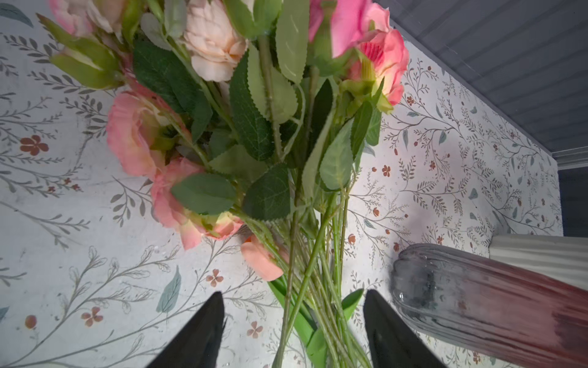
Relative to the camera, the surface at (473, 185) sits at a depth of thirty-eight centimetres.
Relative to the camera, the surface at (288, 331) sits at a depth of sixteen centimetres.
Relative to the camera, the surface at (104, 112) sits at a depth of seventeen centimetres.
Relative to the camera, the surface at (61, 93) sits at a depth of sixteen centimetres.
